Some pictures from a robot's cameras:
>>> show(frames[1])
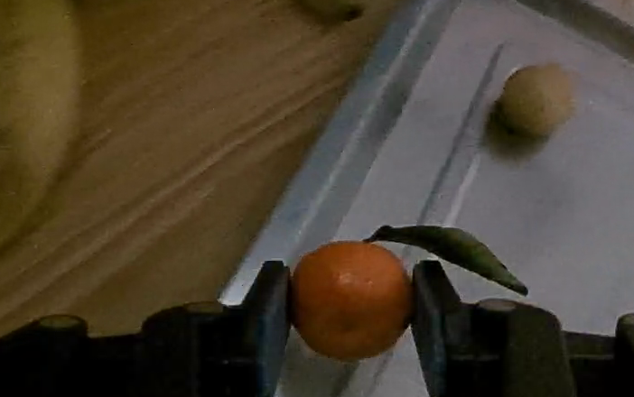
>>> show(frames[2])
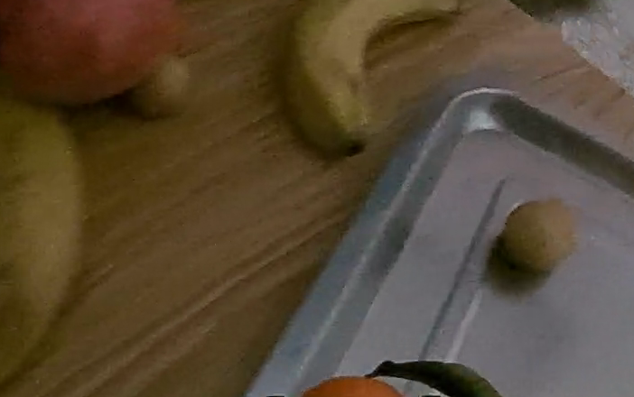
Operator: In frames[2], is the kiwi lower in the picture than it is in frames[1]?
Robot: yes
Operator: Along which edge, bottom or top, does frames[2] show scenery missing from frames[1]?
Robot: top
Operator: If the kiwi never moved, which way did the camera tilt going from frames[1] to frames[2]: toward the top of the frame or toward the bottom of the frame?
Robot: toward the top of the frame
